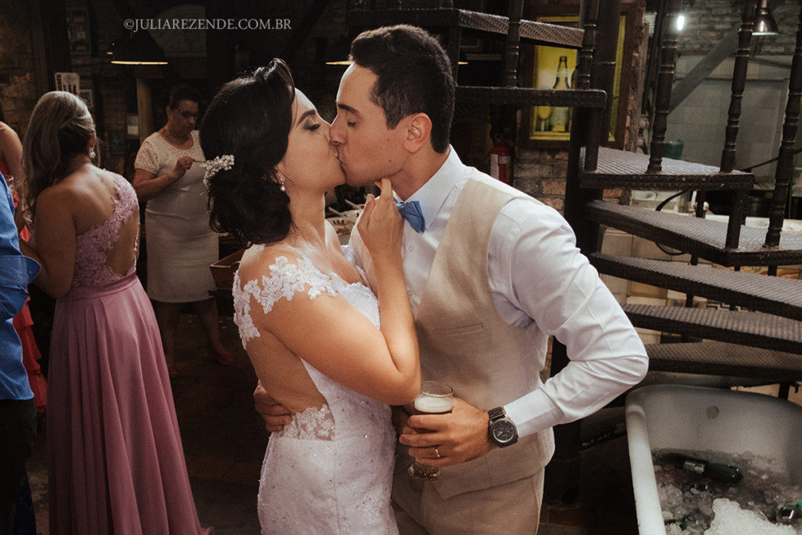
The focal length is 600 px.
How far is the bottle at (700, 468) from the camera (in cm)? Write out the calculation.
Edges: (656, 458), (742, 477)
Physical size ≈ 30.4 cm
Size in pixels = √((742 - 656)² + (477 - 458)²) = 88 px
Depth = focal length × physical size / size in pixels = 600 × 30.4 / 88 = 207.3 cm
